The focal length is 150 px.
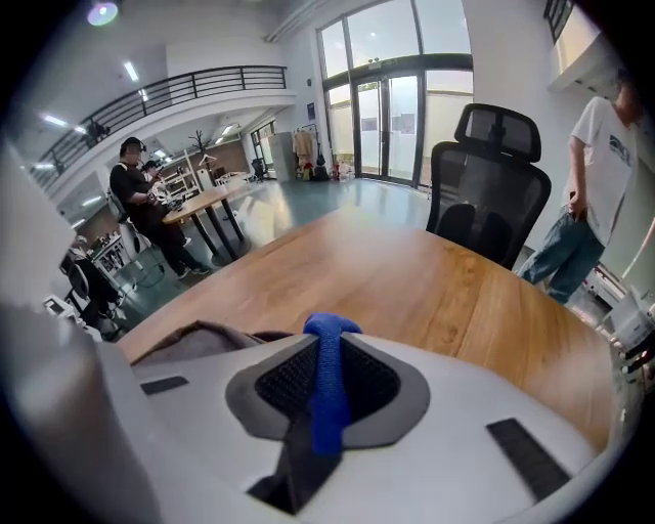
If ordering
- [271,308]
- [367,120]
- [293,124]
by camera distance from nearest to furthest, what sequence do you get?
[271,308] < [367,120] < [293,124]

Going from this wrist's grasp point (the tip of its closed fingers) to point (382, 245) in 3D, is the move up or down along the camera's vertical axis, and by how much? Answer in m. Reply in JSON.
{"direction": "up", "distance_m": 0.084}

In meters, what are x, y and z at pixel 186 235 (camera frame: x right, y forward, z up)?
(-2.866, 2.477, 0.436)

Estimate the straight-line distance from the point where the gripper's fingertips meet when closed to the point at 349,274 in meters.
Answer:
0.211

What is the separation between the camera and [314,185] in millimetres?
3805

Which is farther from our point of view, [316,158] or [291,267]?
[316,158]

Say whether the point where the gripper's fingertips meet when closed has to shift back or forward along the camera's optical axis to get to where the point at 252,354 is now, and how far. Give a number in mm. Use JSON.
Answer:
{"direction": "back", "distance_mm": 36}

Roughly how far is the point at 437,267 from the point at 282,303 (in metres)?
0.327

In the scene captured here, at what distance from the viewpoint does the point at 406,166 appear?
9.580ft

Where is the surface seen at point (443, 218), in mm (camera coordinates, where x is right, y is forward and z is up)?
(516, 592, 175)

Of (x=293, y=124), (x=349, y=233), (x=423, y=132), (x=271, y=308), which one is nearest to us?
(x=271, y=308)

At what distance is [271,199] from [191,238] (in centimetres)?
188.9

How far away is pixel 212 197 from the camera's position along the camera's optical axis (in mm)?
1287

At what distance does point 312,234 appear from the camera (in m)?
0.438

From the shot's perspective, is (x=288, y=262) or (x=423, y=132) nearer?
(x=288, y=262)

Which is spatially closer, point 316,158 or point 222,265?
point 222,265

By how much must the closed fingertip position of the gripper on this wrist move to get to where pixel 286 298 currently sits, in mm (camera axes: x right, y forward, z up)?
(-73, 174, -24)

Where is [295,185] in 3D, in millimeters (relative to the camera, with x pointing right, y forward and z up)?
(-929, 4056, 2004)

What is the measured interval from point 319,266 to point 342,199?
9.356ft

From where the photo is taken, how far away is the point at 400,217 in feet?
7.189

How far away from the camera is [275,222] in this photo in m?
2.393

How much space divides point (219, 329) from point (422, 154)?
3794 millimetres

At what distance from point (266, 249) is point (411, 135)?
3.706 m

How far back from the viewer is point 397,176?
3210 millimetres

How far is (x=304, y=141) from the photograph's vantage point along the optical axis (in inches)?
155.02

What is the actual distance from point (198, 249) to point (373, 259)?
8.995ft

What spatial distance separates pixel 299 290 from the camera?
29.3cm
